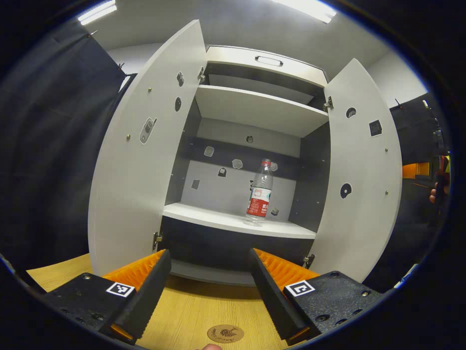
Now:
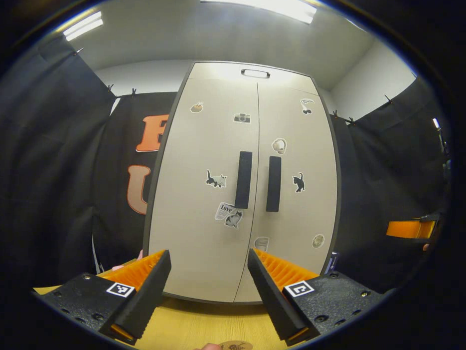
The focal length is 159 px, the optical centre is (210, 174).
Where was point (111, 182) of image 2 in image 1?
hidden
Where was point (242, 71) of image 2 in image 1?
[256, 58]
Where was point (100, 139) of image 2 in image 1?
[108, 115]
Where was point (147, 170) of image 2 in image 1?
hidden
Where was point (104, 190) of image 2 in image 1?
hidden
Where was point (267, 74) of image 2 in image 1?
[280, 63]
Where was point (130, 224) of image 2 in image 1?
hidden
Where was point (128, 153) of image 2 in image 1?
hidden
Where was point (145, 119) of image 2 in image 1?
hidden
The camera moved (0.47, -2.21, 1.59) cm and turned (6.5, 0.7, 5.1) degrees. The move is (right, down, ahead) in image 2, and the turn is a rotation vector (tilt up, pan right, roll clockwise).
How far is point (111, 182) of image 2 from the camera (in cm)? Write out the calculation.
Match in image 1: hidden, so can't triangulate
Estimated depth ≈ 87.7 cm
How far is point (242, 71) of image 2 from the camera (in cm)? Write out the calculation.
Match in image 1: (256, 58)
Lens distortion: too large to triangulate
Estimated depth ≈ 47.2 cm
